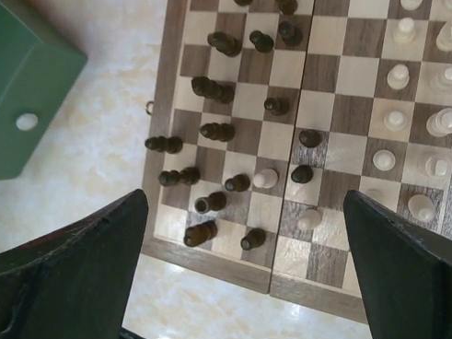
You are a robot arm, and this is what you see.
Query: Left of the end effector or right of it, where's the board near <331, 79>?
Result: right
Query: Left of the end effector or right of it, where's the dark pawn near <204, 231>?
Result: left
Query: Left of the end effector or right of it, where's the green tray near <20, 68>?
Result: left
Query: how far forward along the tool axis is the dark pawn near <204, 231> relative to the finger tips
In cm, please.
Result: That'd be 6.3 centimeters.
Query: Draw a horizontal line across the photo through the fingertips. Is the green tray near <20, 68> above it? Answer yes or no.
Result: Yes.
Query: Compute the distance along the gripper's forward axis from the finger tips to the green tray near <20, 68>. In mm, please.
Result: 207 millimeters or so.
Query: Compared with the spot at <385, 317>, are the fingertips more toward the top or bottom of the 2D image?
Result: The fingertips are closer to the top edge than the spot at <385, 317>.
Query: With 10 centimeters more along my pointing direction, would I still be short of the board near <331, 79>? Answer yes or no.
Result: yes
